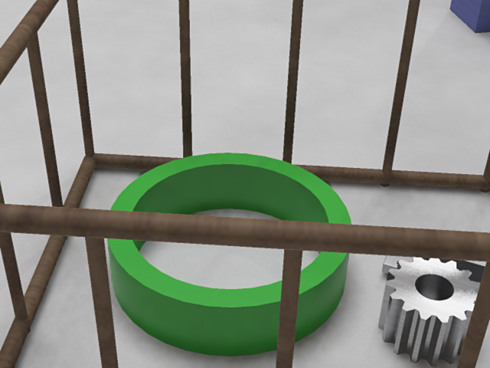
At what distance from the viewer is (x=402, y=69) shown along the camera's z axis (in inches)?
12.34

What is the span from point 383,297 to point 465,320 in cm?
3.0

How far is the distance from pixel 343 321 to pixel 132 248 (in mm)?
82

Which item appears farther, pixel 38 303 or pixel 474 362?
pixel 38 303

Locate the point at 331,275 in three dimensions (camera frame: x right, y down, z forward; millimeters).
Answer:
(31, 32, 265)

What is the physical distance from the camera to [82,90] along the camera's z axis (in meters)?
0.329

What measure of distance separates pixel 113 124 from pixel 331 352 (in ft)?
0.592

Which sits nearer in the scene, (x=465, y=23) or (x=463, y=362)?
(x=463, y=362)

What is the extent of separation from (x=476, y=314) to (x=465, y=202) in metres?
0.170

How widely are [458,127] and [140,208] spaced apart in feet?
0.604

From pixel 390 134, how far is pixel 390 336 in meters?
0.100

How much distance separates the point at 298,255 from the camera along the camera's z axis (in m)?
0.171

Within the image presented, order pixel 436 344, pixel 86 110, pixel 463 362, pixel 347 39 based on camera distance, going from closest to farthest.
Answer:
pixel 463 362
pixel 436 344
pixel 86 110
pixel 347 39

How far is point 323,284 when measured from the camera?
10.34 inches

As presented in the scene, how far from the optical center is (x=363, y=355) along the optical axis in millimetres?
265

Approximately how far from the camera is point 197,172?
1.041 feet

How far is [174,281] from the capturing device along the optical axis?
25.9cm

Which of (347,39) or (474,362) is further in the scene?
(347,39)

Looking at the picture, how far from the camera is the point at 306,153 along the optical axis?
1.213 feet

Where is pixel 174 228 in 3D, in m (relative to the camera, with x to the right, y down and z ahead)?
(-0.016, 0.010, 0.167)

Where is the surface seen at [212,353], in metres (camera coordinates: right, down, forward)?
(-0.011, 0.059, 0.263)

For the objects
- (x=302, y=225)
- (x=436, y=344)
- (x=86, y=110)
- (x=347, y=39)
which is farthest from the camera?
(x=347, y=39)

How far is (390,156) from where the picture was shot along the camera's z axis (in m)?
0.338
